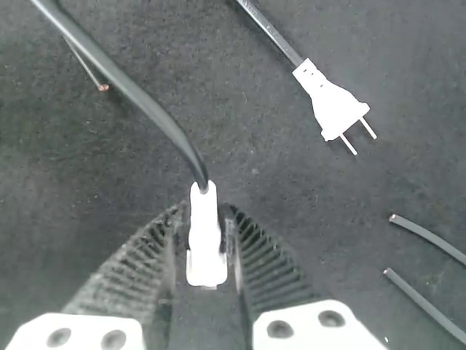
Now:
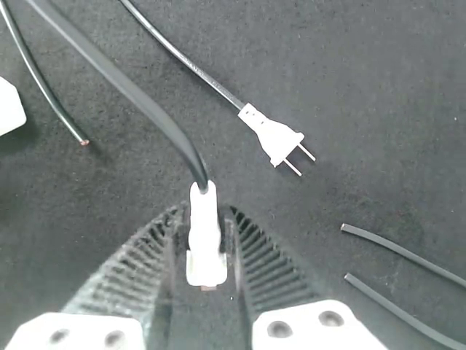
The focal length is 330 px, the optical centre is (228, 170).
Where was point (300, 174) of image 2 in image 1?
[355, 153]
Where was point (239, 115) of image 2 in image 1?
[294, 73]
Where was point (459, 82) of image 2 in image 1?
out of view
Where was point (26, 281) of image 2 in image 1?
[31, 239]
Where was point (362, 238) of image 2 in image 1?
[411, 233]
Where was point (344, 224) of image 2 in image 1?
[394, 216]
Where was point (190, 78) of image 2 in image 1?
[236, 17]
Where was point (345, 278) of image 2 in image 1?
[384, 273]
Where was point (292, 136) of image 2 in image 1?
[354, 107]
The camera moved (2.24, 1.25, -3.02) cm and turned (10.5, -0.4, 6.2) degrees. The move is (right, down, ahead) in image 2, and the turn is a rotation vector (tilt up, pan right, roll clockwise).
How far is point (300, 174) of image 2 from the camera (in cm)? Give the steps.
Match in image 1: (355, 153)
Lens distortion: small
Without the rotation = (355, 153) rotated by (-10.5, 0.4, -6.2) degrees = (359, 200)
Parallax in x = 359 - 300 = 59 px
Pixels from centre = 359 - 228 = 131 px
Depth = (focal length * move right - pixels from centre * move ahead) / parallax = (330 * 2.24 - 131 * (-3.02)) / 59 = (739.2 - (-395.62)) / 59 = 1134.82 / 59 = 19.2 cm
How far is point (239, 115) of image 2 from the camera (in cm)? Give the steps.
Match in image 1: (294, 73)
Lens distortion: small
Without the rotation = (294, 73) rotated by (-10.5, 0.4, -6.2) degrees = (287, 129)
Parallax in x = 287 - 239 = 48 px
Pixels from centre = 287 - 228 = 59 px
Depth = (focal length * move right - pixels from centre * move ahead) / parallax = (330 * 2.24 - 59 * (-3.02)) / 48 = (739.2 - (-178.18)) / 48 = 917.38 / 48 = 19.1 cm
